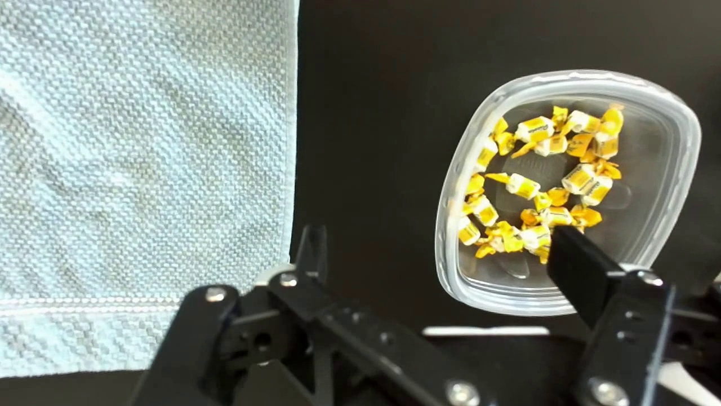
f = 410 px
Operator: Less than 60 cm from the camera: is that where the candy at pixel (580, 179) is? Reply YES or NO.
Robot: YES
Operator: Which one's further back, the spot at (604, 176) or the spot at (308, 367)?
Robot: the spot at (604, 176)
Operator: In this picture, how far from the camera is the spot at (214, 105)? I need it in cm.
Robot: 26.1 cm
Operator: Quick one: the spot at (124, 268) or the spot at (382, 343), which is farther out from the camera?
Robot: the spot at (124, 268)
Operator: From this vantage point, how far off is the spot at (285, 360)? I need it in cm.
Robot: 11.6 cm
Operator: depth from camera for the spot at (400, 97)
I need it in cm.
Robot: 28.7 cm
